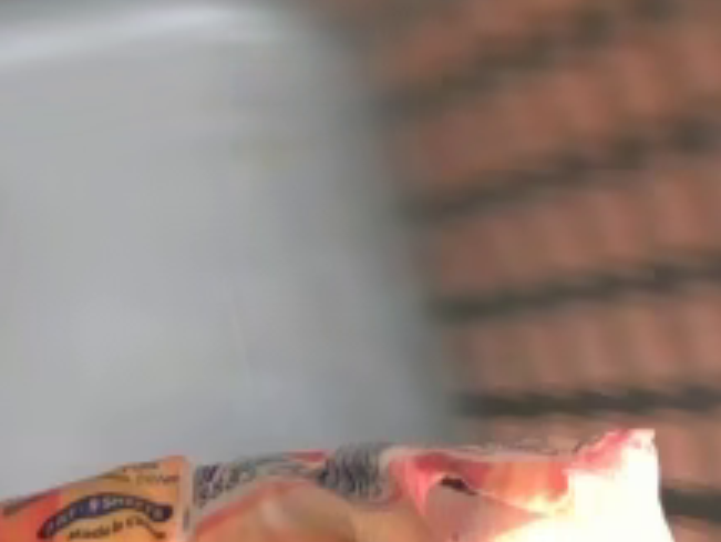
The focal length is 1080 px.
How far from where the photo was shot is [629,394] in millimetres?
320

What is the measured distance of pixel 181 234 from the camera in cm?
35.6

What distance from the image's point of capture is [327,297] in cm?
37.7

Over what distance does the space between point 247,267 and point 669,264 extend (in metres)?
0.140

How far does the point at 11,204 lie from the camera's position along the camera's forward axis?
0.333m

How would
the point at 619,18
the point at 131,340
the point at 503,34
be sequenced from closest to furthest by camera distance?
the point at 619,18
the point at 503,34
the point at 131,340

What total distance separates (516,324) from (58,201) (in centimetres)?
14.9

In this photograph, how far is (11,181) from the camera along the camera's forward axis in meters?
0.333

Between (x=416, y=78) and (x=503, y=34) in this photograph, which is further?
(x=416, y=78)

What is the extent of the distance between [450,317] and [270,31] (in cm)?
11.5

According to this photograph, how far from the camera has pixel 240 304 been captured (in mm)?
362

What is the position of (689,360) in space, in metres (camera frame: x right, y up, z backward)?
(0.094, -0.026, -0.300)

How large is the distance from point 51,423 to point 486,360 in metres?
0.143

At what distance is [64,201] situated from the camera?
0.340 meters

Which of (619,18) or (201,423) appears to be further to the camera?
(201,423)

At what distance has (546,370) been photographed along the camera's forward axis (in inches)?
13.74

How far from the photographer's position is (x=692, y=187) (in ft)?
0.933

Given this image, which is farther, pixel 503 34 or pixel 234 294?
pixel 234 294

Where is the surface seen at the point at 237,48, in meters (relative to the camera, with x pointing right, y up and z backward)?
(-0.040, 0.074, -0.371)

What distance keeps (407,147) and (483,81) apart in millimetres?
47

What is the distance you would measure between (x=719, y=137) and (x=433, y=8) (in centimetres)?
10.8

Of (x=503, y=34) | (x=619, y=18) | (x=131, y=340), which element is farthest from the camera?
(x=131, y=340)

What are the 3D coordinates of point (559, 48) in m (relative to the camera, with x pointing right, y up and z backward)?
(0.057, 0.062, -0.305)
